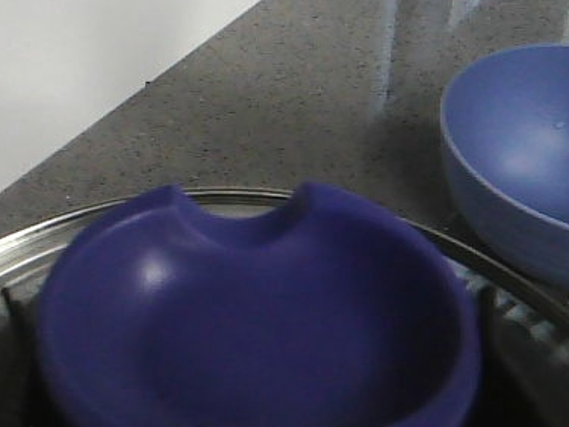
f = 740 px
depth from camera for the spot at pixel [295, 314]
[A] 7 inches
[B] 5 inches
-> B
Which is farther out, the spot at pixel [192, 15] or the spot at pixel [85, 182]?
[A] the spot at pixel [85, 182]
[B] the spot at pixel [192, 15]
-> B
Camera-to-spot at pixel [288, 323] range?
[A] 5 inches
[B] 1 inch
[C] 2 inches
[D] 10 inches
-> A
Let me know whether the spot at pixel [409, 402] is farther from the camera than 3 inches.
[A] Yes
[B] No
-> A
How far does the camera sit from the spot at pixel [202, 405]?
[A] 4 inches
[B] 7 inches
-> A
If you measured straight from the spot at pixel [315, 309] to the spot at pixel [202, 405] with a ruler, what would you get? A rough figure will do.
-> 1 inch
